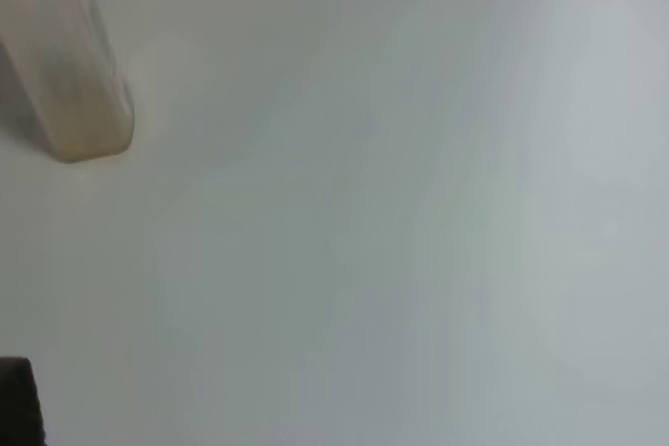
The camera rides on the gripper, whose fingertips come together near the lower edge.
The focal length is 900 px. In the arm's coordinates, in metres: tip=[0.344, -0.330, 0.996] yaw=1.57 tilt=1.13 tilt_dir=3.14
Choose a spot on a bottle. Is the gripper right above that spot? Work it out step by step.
Bottle: pixel (47, 16)
Going straight down, the gripper lands: below the picture
Offset right in the picture ~ -0.145 m
Offset up in the picture ~ 0.274 m
Picture right, in the arm's axes = (cos(yaw), sin(yaw)) = (cos(1.57), sin(1.57)) = (0.001, 1.000)
Picture up, in the arm's axes = (-sin(yaw), cos(yaw)) = (-1.000, 0.001)
Move = offset right * picture right + offset up * picture up = -0.145 * (0.001, 1.000) + 0.274 * (-1.000, 0.001) = (-0.274, -0.145) m
Goal = tip + move = (0.344, -0.330) + (-0.274, -0.145) = (0.070, -0.475) m
Length of the move = sqrt((-0.274)**2 + (-0.145)**2) = 0.310 m
Lined up (within 0.02 m)? 0.310 >= 0.02, so no
